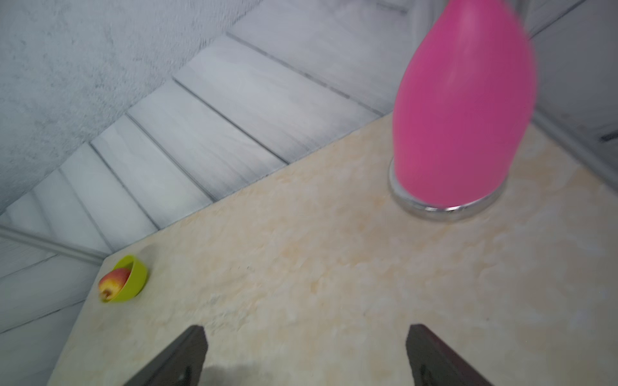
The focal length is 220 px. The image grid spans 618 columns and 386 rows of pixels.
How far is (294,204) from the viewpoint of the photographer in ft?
1.400

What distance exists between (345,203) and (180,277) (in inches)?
15.35

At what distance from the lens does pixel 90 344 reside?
20.19 inches

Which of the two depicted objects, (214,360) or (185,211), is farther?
(185,211)

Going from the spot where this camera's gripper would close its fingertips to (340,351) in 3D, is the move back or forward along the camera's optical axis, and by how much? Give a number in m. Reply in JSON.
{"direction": "forward", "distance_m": 0.175}

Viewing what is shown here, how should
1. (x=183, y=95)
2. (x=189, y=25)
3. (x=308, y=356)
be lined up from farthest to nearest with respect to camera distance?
(x=183, y=95)
(x=189, y=25)
(x=308, y=356)

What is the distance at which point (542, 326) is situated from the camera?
0.659 feet

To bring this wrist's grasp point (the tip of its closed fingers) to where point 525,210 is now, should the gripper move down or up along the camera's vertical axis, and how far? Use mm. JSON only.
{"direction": "up", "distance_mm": 44}

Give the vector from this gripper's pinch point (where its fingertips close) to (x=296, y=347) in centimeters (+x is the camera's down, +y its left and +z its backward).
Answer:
(13.3, 1.3, -20.2)

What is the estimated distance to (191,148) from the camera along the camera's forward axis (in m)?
0.458

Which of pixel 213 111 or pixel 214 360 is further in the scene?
pixel 213 111

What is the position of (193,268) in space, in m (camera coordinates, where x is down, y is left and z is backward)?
(0.132, 0.244, -0.471)

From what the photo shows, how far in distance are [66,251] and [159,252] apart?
31.6cm

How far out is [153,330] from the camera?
437 mm

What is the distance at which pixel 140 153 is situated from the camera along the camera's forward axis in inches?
18.02

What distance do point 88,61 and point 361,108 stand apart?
18.08 inches

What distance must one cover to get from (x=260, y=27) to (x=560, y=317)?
0.478 m

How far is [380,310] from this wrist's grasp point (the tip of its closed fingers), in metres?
0.212

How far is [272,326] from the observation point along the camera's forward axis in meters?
0.329

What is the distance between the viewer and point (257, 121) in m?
0.432

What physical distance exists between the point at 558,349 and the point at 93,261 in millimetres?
1012

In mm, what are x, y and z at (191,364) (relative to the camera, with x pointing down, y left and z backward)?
(56, 43, -81)

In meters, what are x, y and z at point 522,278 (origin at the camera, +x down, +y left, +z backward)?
(0.071, -0.223, -0.222)

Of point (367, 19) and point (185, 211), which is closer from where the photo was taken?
point (367, 19)

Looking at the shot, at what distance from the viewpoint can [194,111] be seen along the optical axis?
40.7cm

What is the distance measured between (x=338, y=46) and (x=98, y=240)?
795 millimetres

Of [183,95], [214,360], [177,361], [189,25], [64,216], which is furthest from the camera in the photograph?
[64,216]
